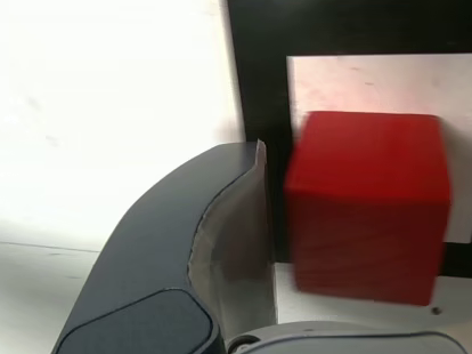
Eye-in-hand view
Operator: open gripper how much for the red cube seen at (x=367, y=203)?
A) 8.3 centimeters B) 0.9 centimeters C) 1.8 centimeters D) 3.9 centimeters
Robot: D) 3.9 centimeters
